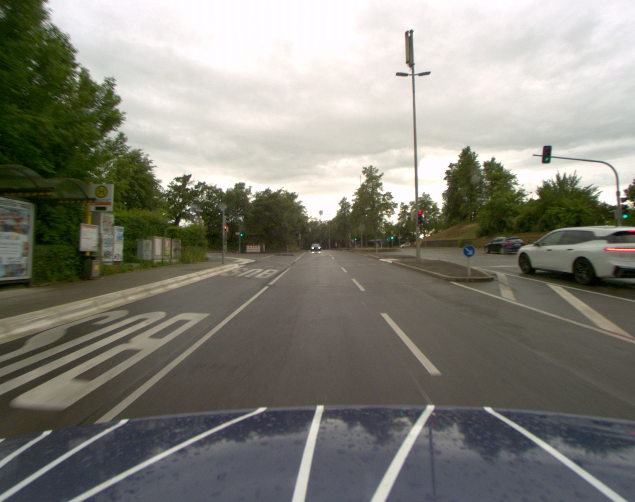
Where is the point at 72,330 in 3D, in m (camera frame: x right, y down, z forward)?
(-4.53, 1.46, 6.13)

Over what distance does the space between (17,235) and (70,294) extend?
193 centimetres

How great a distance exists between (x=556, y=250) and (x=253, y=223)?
43259mm

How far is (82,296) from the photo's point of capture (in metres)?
8.51

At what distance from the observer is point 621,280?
8.42 m

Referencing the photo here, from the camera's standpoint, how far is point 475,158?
58.4 meters

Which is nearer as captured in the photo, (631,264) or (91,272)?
(631,264)

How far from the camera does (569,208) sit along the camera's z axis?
2873 centimetres

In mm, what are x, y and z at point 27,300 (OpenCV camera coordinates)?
(-6911, 1160, 7909)

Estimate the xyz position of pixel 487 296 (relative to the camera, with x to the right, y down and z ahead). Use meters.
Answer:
(4.65, 1.23, 8.89)

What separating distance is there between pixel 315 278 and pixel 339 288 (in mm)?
2971

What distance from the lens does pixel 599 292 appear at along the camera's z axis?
8.89 m

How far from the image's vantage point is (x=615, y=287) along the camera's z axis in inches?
378

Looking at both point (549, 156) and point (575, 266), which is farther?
point (549, 156)

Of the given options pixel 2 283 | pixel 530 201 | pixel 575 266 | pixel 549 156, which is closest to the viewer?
pixel 2 283

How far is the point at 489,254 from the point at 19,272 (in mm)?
29281

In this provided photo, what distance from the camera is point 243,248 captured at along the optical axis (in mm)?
48985

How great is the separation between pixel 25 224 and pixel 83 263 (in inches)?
104

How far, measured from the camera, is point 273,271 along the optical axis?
17.9 m

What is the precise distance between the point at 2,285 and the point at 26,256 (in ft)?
3.01

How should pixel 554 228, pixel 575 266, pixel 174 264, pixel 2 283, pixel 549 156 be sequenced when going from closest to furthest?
pixel 2 283 < pixel 575 266 < pixel 174 264 < pixel 549 156 < pixel 554 228

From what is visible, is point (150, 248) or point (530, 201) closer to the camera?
point (150, 248)

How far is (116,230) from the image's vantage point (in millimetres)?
13144
